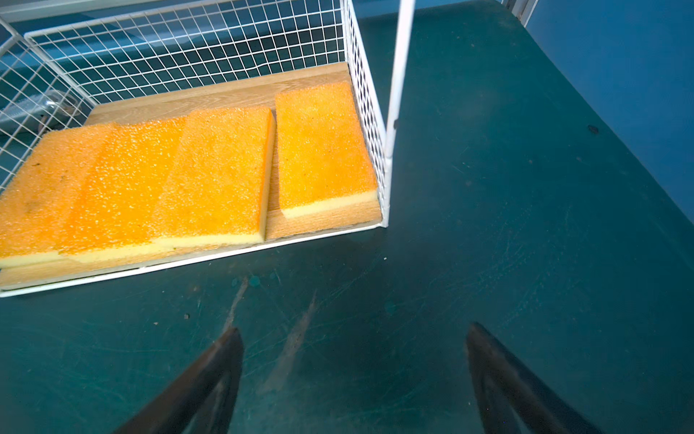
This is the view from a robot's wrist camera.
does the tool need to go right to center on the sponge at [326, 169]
No
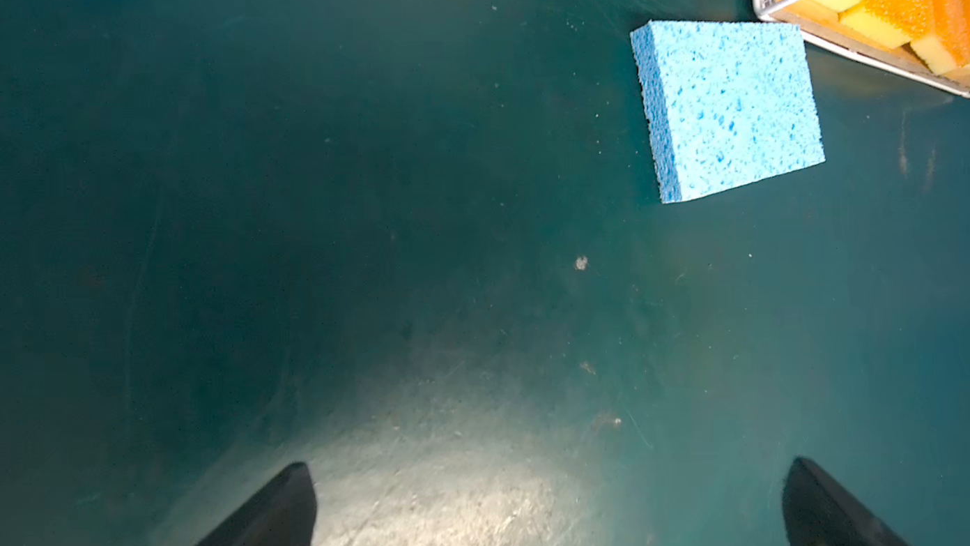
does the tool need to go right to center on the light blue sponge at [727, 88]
Yes
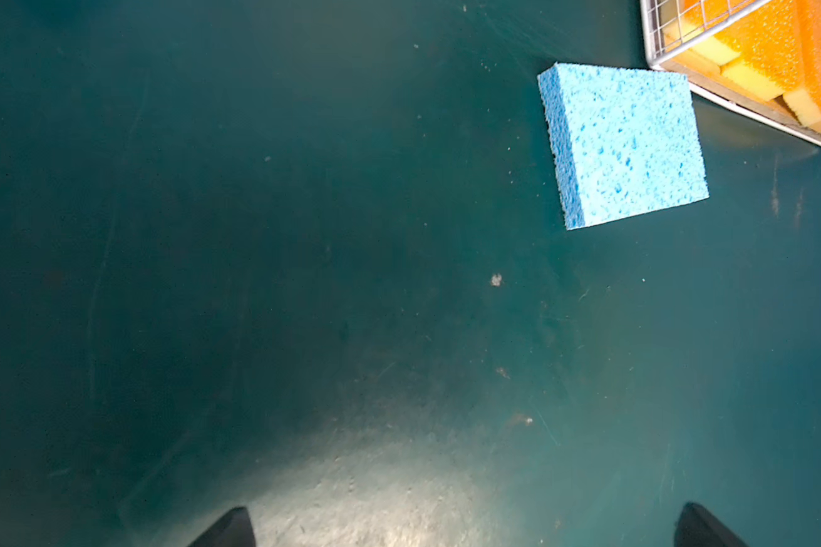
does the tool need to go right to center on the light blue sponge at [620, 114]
Yes
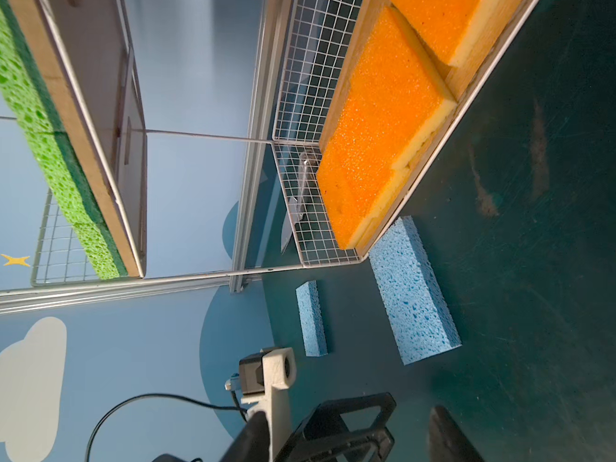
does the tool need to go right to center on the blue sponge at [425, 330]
Yes
